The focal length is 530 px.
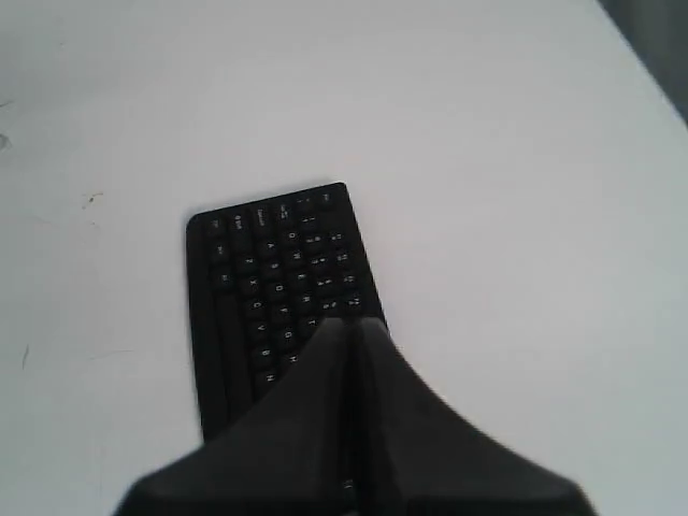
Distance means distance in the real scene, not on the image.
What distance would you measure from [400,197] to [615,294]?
18.6 cm

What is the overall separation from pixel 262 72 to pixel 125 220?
0.195 meters

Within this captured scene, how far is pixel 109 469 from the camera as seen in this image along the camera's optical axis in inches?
14.66

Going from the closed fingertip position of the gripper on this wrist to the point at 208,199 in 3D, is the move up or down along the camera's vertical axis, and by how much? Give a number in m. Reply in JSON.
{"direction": "up", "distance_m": 0.067}

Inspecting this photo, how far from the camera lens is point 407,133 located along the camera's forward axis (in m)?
0.490

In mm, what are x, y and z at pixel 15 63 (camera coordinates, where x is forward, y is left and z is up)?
(531, 325, 172)

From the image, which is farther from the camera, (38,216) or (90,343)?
(38,216)

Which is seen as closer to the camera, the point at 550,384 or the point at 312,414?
the point at 312,414

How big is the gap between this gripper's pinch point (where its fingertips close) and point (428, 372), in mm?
289

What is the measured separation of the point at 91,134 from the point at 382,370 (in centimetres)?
48.4

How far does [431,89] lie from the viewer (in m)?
0.511

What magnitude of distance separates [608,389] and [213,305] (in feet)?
0.977

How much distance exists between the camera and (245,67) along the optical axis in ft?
1.730

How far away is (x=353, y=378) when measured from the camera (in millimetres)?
100

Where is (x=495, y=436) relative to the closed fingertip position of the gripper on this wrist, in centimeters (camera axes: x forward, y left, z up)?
(25.2, -10.4, -10.6)

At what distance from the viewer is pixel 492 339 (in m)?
0.403

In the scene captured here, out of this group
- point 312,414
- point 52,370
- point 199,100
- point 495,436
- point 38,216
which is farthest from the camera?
point 199,100

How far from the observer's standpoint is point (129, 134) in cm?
49.4

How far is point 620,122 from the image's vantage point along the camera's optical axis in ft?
1.608

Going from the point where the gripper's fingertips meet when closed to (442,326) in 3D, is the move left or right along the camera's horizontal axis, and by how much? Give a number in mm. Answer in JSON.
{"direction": "right", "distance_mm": 75}

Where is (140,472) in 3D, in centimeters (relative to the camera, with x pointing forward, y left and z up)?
(37.1, 14.1, -16.3)

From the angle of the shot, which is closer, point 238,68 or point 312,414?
point 312,414

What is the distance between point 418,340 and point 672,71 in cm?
36.9

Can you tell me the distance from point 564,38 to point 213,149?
36.5 cm

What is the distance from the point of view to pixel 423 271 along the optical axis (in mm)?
432

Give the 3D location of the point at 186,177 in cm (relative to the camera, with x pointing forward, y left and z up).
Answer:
(47.4, 14.0, 5.3)

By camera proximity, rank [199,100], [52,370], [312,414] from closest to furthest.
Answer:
1. [312,414]
2. [52,370]
3. [199,100]
